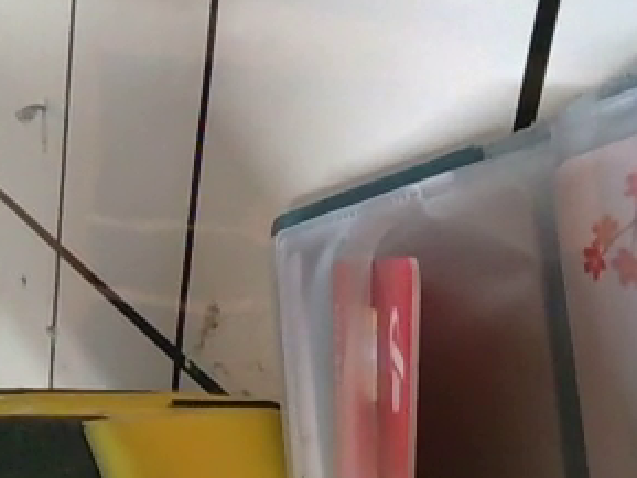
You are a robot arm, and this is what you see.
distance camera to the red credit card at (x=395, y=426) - 8.6 centimetres.
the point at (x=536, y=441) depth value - 10.9 centimetres.
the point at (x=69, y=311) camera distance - 28.8 centimetres.
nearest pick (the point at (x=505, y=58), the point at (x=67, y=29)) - The point at (x=505, y=58).
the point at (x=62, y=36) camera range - 29.0 centimetres.
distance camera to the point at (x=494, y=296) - 11.6 centimetres.
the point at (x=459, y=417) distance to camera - 12.1 centimetres.
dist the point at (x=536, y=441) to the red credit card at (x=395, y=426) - 3.2 centimetres.
